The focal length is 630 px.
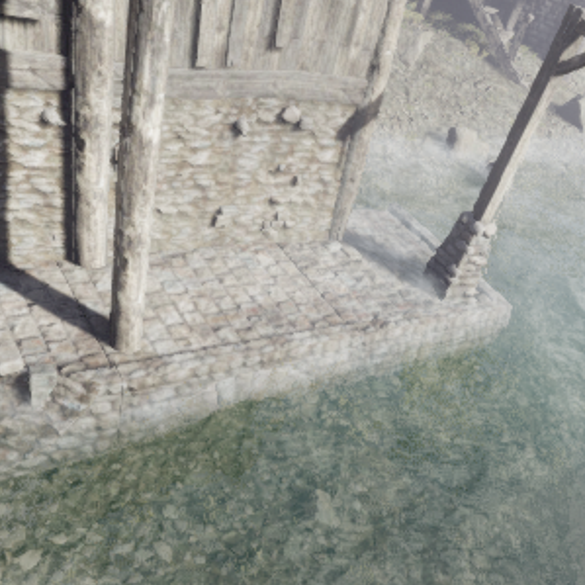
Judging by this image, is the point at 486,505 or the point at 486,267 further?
the point at 486,267

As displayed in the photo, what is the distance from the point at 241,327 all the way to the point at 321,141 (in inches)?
149

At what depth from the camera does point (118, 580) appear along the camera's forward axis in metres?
7.29

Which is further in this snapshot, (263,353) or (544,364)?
(544,364)

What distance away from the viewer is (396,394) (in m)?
10.9

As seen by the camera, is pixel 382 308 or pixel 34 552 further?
pixel 382 308

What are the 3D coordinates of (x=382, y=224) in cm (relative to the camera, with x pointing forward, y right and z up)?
(1411, 203, 143)

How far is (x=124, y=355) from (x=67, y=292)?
1523 mm

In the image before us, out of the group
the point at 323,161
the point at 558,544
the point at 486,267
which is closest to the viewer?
the point at 558,544

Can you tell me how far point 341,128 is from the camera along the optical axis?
1152 centimetres

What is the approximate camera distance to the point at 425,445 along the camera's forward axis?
10.1 metres

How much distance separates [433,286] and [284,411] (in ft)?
13.9

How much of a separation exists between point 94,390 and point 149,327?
152 centimetres

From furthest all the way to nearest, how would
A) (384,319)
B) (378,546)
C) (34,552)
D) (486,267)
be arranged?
1. (486,267)
2. (384,319)
3. (378,546)
4. (34,552)

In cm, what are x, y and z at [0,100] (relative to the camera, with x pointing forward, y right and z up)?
(845, -359, 230)

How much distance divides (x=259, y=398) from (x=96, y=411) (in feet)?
9.04

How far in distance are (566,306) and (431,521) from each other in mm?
7641

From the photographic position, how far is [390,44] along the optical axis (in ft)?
35.5

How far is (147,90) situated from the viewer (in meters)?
6.90

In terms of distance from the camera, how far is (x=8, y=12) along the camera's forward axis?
25.8 feet

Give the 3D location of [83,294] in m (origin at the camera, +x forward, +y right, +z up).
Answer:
(9.59, -3.07, -0.10)

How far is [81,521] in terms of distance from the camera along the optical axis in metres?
7.83

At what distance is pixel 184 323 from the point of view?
9604 millimetres
